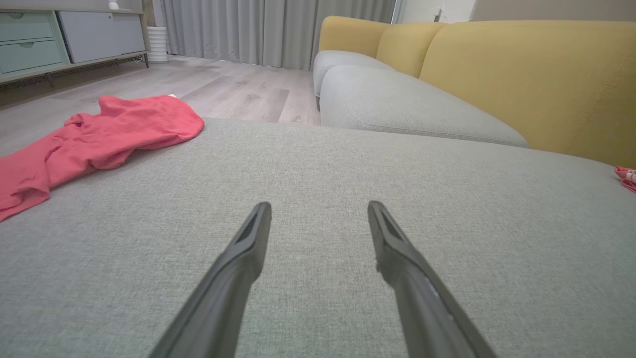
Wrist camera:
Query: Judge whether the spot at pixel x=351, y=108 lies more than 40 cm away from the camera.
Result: Yes.
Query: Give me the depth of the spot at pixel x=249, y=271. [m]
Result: Somewhere near 0.078 m.
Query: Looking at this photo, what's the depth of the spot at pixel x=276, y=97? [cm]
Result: The camera is 197.7 cm from the spot at pixel x=276, y=97.
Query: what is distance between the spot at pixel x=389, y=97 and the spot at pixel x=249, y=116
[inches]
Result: 39.9 in
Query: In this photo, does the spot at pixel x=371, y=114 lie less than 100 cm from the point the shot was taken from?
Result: Yes.
